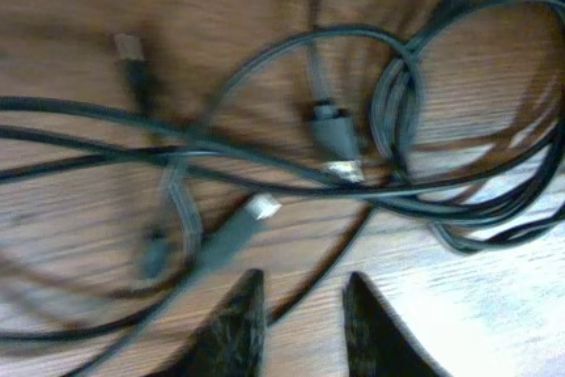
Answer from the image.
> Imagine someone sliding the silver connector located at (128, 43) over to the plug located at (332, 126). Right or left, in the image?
right
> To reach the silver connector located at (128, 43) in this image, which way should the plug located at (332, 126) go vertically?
up
